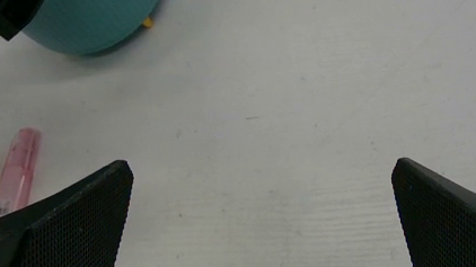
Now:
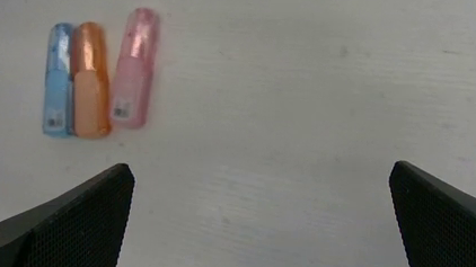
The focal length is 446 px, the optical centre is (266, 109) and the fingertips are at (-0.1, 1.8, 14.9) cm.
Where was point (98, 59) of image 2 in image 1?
out of view
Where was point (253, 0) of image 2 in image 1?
[111, 110]
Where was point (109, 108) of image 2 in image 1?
out of view
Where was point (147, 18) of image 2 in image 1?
[29, 134]
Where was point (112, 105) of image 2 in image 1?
out of view
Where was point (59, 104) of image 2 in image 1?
out of view
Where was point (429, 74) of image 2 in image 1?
[238, 137]
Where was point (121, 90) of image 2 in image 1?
[3, 193]
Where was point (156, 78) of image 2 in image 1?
[34, 181]
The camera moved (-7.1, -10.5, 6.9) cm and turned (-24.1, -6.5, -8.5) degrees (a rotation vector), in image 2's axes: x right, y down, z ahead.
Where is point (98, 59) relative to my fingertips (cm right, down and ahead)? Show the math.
Match in image 1: out of view, so can't triangulate
Estimated depth ~ 31.9 cm
Right of the camera = (x - centre x) * depth / focal length = (98 - 266) * 31.9 / 446 = -12.0 cm
Down from the camera = (y - centre y) * depth / focal length = (59 - 109) * 31.9 / 446 = -3.6 cm
From the fingertips = (right, down, depth) - fingertips = (-12.0, -3.6, 31.9) - (-0.1, 1.8, 14.9) = (-11.9, -5.4, 17.0) cm
If I closed now, would that point be between the fingertips? no
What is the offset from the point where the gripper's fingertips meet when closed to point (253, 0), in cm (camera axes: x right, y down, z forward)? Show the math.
Match in image 1: (111, 110)
Lens distortion: small
Without the rotation = (111, 110) rotated by (24.1, 6.5, 8.5) degrees = (170, -107)
Shift in y = -107 - 0 = -107 px
Pixels from centre = -107 - 109 = -216 px
Depth = (focal length * move down - pixels from centre * move ahead) / shift = (446 * (-10.5) - (-216) * 6.9) / (-107) = (-4683 - (-1490.4)) / (-107) = -3192.6 / (-107) = 29.8 cm
Right of the camera = (x - centre x) * depth / focal length = (253 - 266) * 29.8 / 446 = -0.9 cm
Down from the camera = (y - centre y) * depth / focal length = (0 - 109) * 29.8 / 446 = -7.3 cm
From the fingertips = (right, down, depth) - fingertips = (-0.9, -7.3, 29.8) - (-0.1, 1.8, 14.9) = (-0.8, -9.1, 14.9) cm
If I closed now, would that point be between the fingertips? no
